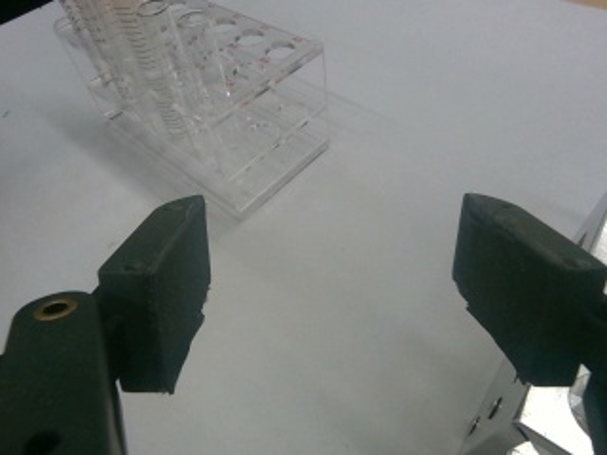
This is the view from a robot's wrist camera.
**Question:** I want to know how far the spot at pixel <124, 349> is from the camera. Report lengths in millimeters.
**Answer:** about 72 millimeters

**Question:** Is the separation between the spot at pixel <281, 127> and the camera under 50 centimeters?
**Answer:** yes

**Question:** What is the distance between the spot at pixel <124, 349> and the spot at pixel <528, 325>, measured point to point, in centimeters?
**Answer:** about 7.5 centimeters

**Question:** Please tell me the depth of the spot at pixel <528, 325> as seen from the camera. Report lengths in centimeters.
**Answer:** about 7.8 centimeters

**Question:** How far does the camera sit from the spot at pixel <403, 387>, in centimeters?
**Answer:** about 17.7 centimeters

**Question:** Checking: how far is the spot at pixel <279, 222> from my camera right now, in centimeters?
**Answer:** about 23.7 centimeters

